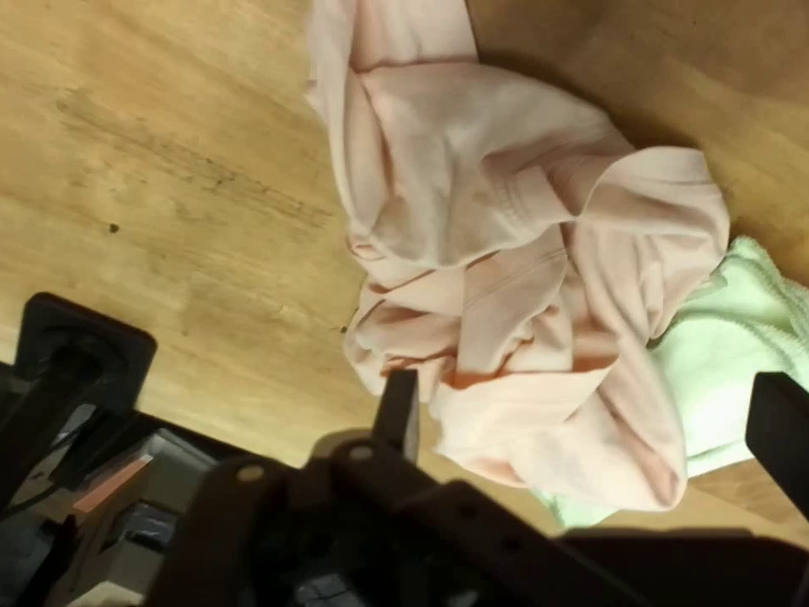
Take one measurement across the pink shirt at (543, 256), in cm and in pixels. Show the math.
Real size ~ 18.1 cm
Edge pixels: (354, 256), (724, 256)
Size in pixels = 724 - 354 = 370 px
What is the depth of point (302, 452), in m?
0.46
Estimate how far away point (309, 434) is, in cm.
44.9
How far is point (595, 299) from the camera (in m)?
0.30
